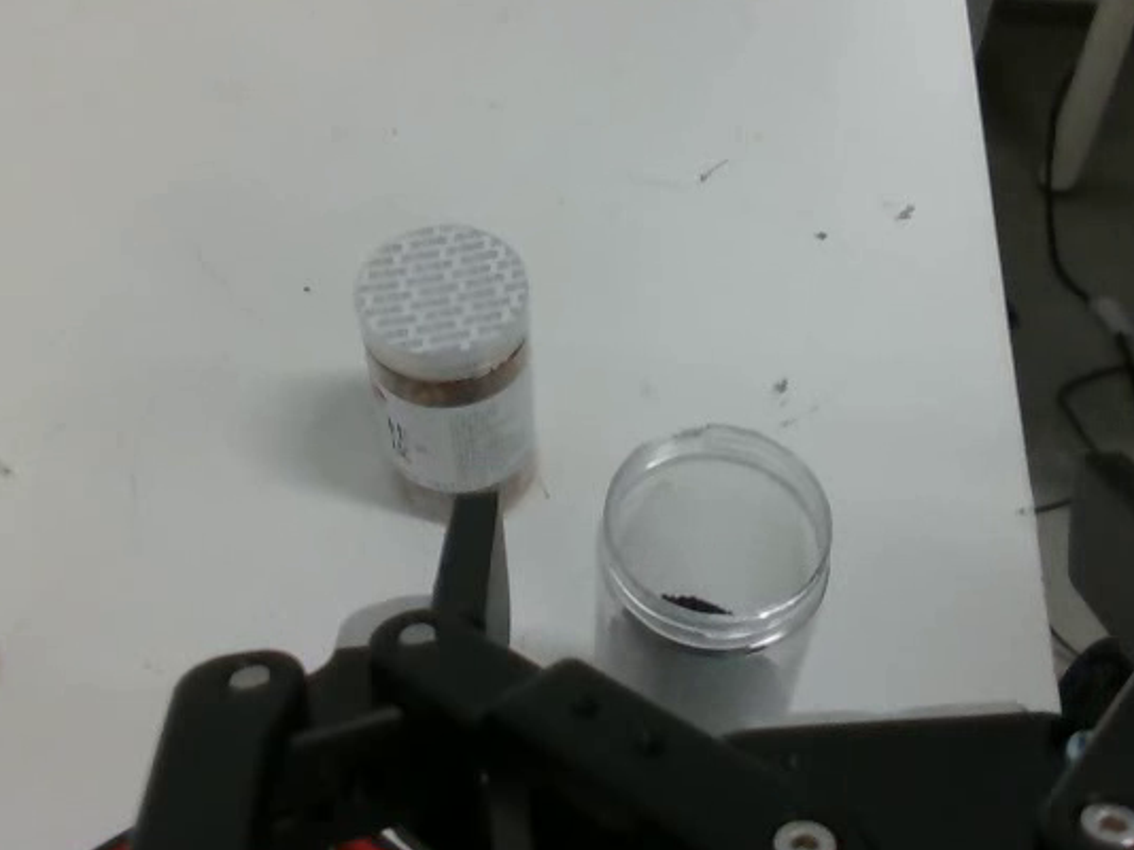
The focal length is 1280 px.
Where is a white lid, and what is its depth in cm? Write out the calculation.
Location: (440, 294)
Endpoints: (357, 302), (527, 302)
Size in pixels = 527 - 357 = 170 px
Actual size ≈ 6.1 cm
Distance = focal length × actual size / size in pixels = 1280 × 6.1 / 170 = 45.9 cm
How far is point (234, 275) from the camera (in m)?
0.63
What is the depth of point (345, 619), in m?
0.51
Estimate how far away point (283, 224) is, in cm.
65.0
